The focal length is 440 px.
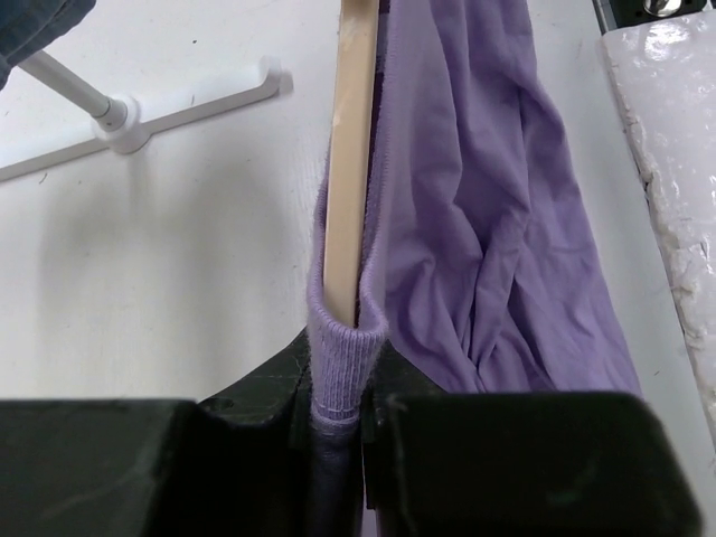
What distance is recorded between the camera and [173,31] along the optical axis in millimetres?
502

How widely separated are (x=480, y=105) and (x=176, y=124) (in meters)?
0.34

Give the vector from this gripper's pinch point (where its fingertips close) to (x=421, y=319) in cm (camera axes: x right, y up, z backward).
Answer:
(5.0, -1.7, -17.6)

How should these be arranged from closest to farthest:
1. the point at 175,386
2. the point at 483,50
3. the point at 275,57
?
1. the point at 483,50
2. the point at 175,386
3. the point at 275,57

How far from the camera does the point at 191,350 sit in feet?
1.34

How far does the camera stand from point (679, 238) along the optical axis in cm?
34.6

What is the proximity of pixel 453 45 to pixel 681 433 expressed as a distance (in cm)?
31.5

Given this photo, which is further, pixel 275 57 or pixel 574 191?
pixel 275 57

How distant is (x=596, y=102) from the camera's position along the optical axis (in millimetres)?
386

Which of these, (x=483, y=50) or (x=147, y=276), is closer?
(x=483, y=50)

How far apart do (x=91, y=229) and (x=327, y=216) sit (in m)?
0.47

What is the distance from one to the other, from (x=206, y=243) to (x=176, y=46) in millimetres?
247

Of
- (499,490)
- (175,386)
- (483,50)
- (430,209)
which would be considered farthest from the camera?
(175,386)

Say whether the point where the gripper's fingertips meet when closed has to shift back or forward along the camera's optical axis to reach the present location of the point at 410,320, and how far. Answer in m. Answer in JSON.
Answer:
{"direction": "forward", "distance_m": 0.177}

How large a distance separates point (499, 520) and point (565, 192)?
1.132ft

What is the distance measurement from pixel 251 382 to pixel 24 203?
0.55 m

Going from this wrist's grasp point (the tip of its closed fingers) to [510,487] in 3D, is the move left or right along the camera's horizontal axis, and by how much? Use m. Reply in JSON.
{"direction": "right", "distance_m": 0.016}

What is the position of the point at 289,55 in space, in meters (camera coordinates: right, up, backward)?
(-0.077, 0.233, -0.462)

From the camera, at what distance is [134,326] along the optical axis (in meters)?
0.42

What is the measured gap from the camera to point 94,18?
0.53m

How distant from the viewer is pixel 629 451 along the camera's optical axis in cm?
3.2

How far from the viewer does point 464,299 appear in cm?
33.3

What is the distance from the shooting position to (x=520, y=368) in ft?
1.08

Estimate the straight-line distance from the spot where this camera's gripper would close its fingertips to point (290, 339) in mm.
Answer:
253

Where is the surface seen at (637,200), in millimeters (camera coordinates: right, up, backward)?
(230, 62, -361)

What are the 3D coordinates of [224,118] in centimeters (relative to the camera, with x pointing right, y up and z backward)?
(-14.5, 16.6, -46.0)

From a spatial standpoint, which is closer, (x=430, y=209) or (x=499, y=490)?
(x=499, y=490)
